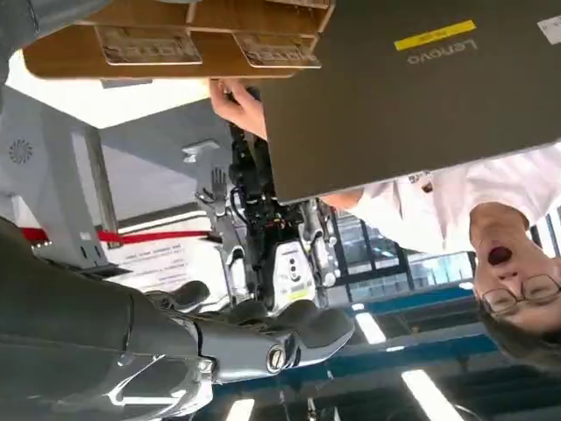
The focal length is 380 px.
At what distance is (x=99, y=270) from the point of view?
139.8cm

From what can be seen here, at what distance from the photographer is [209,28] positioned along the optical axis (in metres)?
0.27

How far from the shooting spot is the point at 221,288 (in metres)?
8.57

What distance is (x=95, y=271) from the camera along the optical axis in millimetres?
1371

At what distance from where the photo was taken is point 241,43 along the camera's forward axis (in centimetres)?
28.2

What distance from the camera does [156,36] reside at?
257 millimetres
